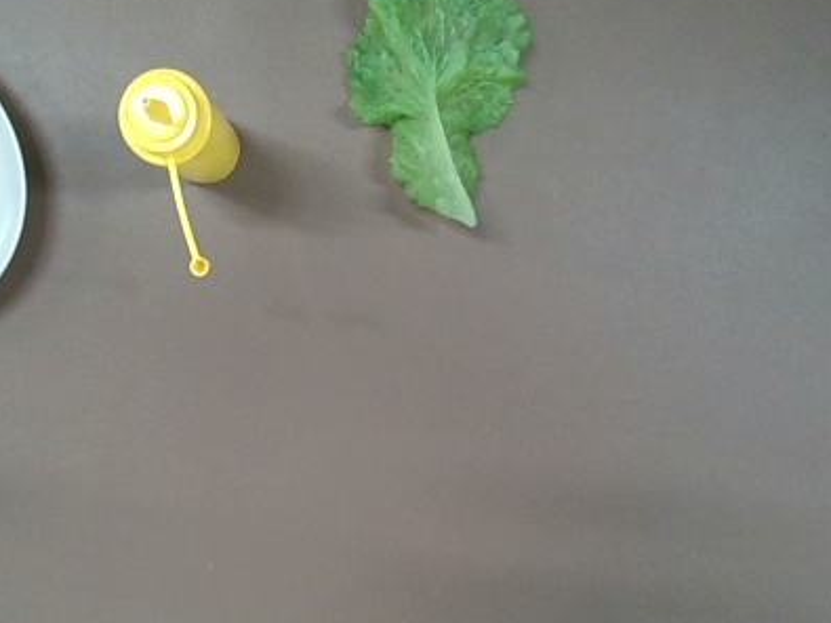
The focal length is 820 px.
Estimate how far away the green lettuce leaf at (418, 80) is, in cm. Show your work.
Actual size ≈ 11.2 cm
Edge pixels: (347, 56), (507, 110)
Apparent size = √((507 − 347)² + (110 − 56)²) = 169 px
Depth = focal length × actual size / apparent size = 820 × 11.2 / 169 = 54.3 cm
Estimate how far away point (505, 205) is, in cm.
56.0
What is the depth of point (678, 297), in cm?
57.1
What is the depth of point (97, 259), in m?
0.569
